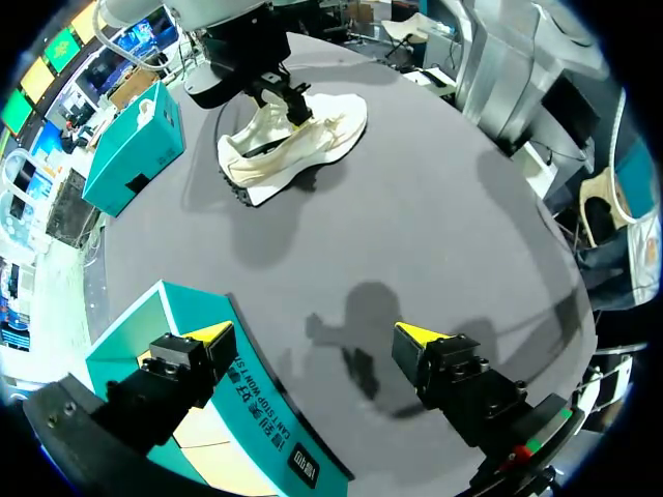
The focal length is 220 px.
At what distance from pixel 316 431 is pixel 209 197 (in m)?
0.440

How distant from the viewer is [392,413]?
0.232 meters

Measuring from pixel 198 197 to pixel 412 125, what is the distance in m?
0.455

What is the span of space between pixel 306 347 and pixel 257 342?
0.236ft

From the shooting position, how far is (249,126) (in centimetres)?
30.1

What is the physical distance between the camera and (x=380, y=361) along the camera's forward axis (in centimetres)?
25.9

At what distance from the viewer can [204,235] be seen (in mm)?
348

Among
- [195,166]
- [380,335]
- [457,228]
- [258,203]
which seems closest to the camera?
[380,335]

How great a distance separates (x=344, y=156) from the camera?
0.361m

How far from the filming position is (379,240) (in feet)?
1.015

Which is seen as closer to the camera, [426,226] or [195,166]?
[426,226]

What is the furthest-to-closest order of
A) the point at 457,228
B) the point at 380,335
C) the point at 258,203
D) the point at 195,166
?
the point at 195,166, the point at 258,203, the point at 457,228, the point at 380,335

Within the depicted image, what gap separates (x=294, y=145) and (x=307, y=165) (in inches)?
2.16

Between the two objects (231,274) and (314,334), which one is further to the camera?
(231,274)

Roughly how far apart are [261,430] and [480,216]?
0.431 metres

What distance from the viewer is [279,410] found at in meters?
0.221

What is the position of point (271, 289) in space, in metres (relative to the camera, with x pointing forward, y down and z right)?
(0.306, 0.060, -0.075)

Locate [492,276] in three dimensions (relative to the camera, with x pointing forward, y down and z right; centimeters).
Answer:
(26.9, 4.6, 26.5)

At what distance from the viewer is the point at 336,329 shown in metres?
0.279

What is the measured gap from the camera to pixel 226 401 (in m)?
0.156

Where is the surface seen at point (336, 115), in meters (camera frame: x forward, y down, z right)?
(0.298, -0.207, 0.018)

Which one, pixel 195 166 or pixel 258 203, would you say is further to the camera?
pixel 195 166

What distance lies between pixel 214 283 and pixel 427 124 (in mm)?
504
